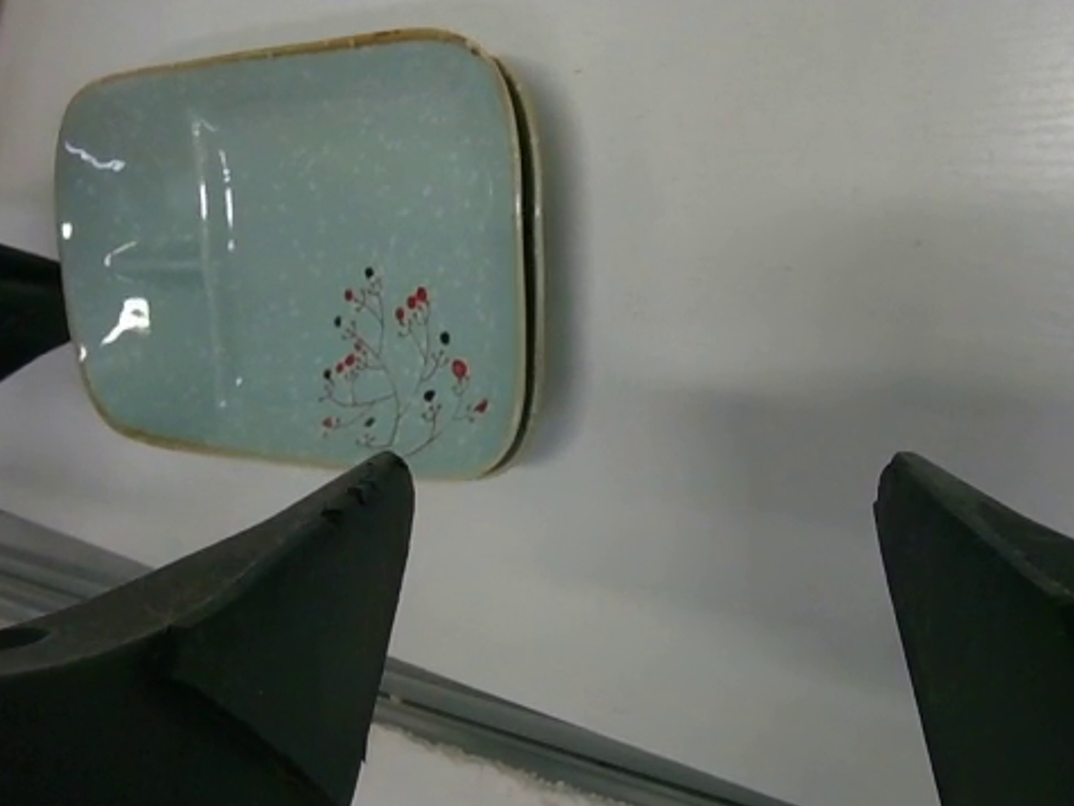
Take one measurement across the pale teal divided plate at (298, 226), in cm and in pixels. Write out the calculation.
Physical size ≈ 13.6 cm
Edge pixels: (298, 48), (298, 459)
Size in pixels = 459 − 48 = 411 px
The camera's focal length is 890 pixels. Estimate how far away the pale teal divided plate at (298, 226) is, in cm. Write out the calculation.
Distance from the camera = focal length × physical size ÷ size in pixels = 890 × 13.6 ÷ 411 = 29.5 cm
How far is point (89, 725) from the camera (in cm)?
6.3
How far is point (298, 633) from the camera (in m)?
0.10
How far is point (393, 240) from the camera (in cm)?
28.1
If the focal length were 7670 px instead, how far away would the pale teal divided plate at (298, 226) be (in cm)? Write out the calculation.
Distance from the camera = focal length × physical size ÷ size in pixels = 7670 × 13.6 ÷ 411 = 253.8 cm
